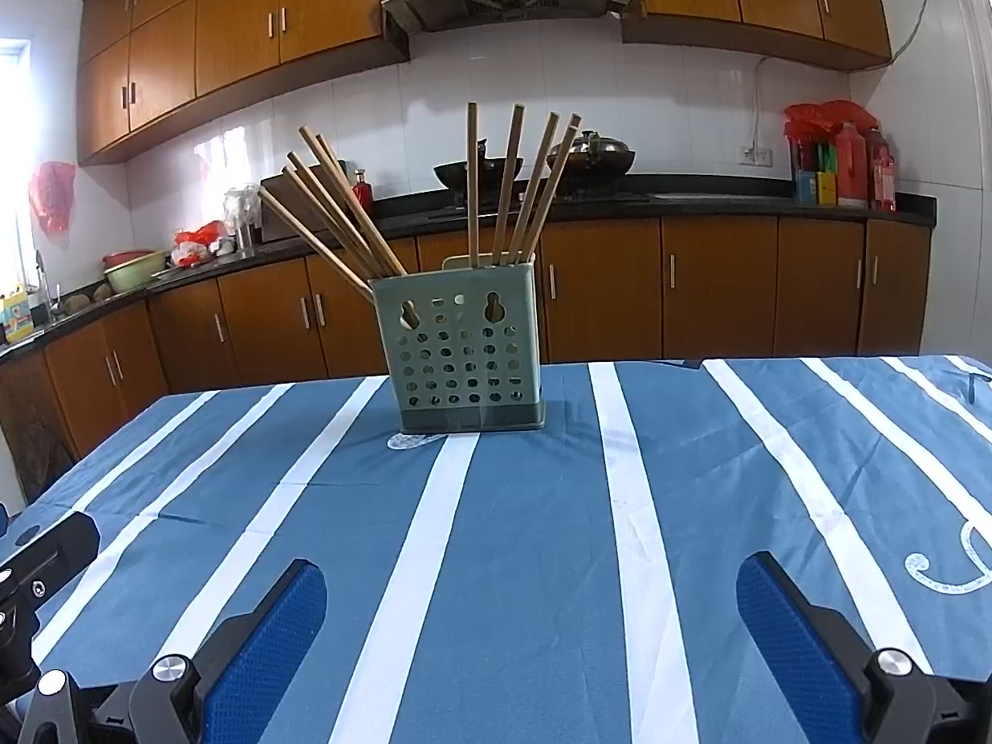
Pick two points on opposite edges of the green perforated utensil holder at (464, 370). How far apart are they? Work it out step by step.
Actual size ≈ 12.9 cm
Opposite edges: (385, 352), (538, 339)
Size in the image = sqrt((538 - 385)^2 + (352 - 339)^2) = 154 px
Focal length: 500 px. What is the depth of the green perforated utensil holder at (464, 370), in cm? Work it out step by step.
Depth = focal length * actual size / size in the image = 500 * 12.9 / 154 = 41.9 cm
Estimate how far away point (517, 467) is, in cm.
37.0
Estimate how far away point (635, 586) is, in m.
0.25
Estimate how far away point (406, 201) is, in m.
1.86
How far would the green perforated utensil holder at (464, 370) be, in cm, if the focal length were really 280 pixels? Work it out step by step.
Depth = focal length * actual size / size in the image = 280 * 12.9 / 154 = 23.5 cm
